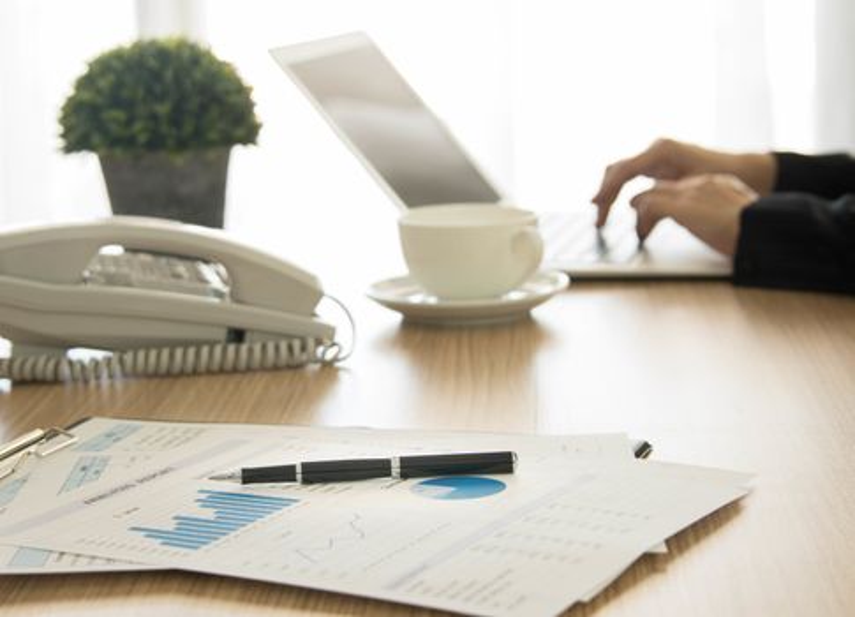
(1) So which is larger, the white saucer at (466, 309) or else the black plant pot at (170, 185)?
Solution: the white saucer
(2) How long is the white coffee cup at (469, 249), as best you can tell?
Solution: 10 cm
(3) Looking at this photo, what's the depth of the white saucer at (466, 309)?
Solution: 158 cm
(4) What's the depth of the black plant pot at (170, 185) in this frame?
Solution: 175 cm
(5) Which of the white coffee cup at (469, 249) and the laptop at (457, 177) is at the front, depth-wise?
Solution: the white coffee cup
